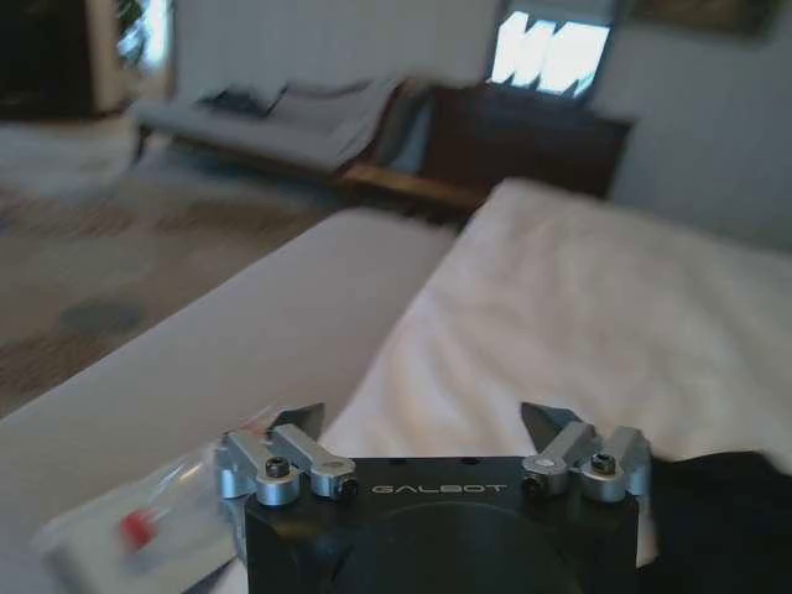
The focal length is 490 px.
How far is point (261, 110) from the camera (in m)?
3.326
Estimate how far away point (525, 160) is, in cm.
280.6
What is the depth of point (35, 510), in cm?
47.9
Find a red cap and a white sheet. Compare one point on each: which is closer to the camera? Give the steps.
Red cap: pixel (139, 529), depth ≈ 43.5 cm
White sheet: pixel (609, 314), depth ≈ 72.1 cm
Compare the depths: 43.5 < 72.1
Closer: red cap
